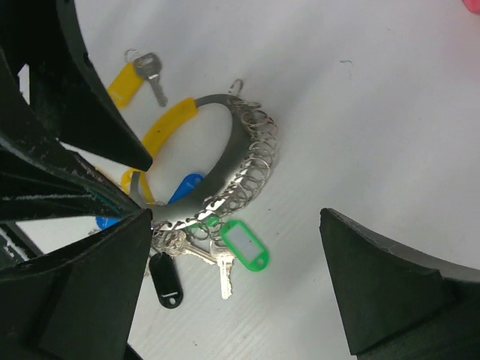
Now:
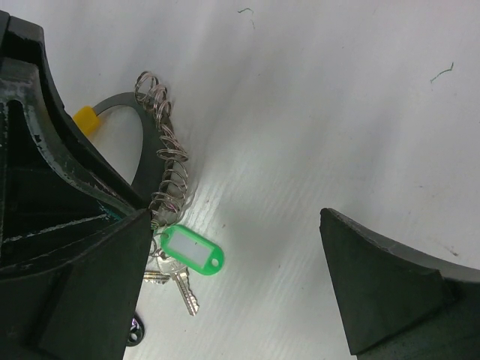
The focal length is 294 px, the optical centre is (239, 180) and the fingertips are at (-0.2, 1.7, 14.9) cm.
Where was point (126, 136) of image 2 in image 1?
[216, 130]
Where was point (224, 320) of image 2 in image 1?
[252, 310]
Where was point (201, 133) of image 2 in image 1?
[282, 150]
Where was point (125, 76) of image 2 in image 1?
[229, 81]
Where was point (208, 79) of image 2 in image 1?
[299, 107]
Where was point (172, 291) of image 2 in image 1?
[215, 273]
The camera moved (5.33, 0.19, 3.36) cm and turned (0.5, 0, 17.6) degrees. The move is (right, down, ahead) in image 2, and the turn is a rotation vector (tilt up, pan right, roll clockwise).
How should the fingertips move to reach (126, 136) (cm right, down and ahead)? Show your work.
In image 1: (216, 130)
Lens distortion: small
Without the rotation = (216, 130) rotated by (-0.5, 0, -17.6) degrees = (202, 142)
Parallax in x = 202 - 126 = 76 px
Pixels from centre = 202 - 239 = -37 px
Depth = (focal length · move right - pixels from centre · move ahead) / parallax = (294 · 5.33 - (-37) · 3.36) / 76 = (1567.02 - (-124.32)) / 76 = 1691.34 / 76 = 22.3 cm
Right of the camera = (x - centre x) · depth / focal length = (126 - 239) · 22.3 / 294 = -8.6 cm
Down from the camera = (y - centre y) · depth / focal length = (136 - 180) · 22.3 / 294 = -3.3 cm
From the fingertips = (right, down, depth) - fingertips = (-8.6, -3.3, 22.3) - (-0.2, 1.7, 14.9) = (-8.4, -5.0, 7.4) cm
Between the fingers? no
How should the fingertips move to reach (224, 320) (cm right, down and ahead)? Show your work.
In image 1: (252, 310)
Lens distortion: small
Without the rotation = (252, 310) rotated by (-0.5, 0, -17.6) degrees = (291, 303)
Parallax in x = 291 - 224 = 67 px
Pixels from centre = 291 - 239 = 52 px
Depth = (focal length · move right - pixels from centre · move ahead) / parallax = (294 · 5.33 - 52 · 3.36) / 67 = (1567.02 - 174.72) / 67 = 1392.3 / 67 = 20.8 cm
Right of the camera = (x - centre x) · depth / focal length = (224 - 239) · 20.8 / 294 = -1.1 cm
Down from the camera = (y - centre y) · depth / focal length = (320 - 180) · 20.8 / 294 = 9.9 cm
From the fingertips = (right, down, depth) - fingertips = (-1.1, 9.9, 20.8) - (-0.2, 1.7, 14.9) = (-0.9, 8.2, 5.9) cm
Between the fingers? no
